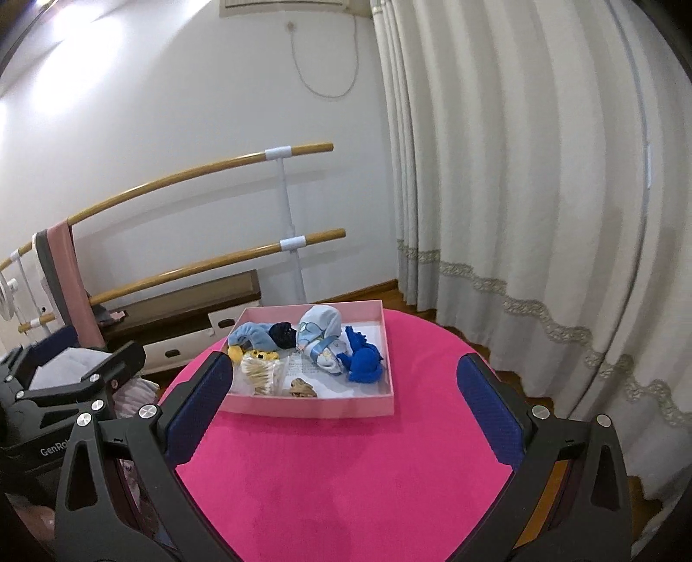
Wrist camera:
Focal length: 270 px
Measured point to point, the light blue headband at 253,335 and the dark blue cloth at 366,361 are 0.193 meters apart.
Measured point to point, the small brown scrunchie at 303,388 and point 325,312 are 0.132 meters apart.
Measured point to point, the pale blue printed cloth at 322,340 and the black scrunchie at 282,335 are 0.090 meters apart.
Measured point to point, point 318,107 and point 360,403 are 1.609 meters apart.
